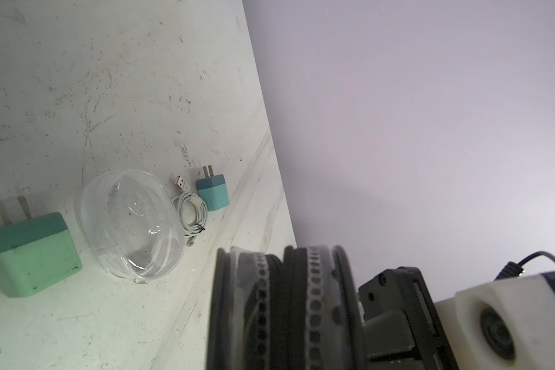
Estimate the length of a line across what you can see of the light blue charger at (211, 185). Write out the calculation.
Real span ≈ 6.4 cm
Opposite edges: (207, 166), (216, 210)
Span in the image = √((216 - 207)² + (210 - 166)²) = 45 px
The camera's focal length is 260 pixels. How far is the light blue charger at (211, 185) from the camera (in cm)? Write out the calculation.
Depth = focal length · real span / span in the image = 260 · 6.4 / 45 = 37.0 cm
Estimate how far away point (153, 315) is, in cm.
28.5
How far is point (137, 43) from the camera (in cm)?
31.5
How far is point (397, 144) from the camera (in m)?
0.649
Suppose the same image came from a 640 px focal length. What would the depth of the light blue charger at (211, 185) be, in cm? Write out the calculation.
Depth = focal length · real span / span in the image = 640 · 6.4 / 45 = 91.0 cm
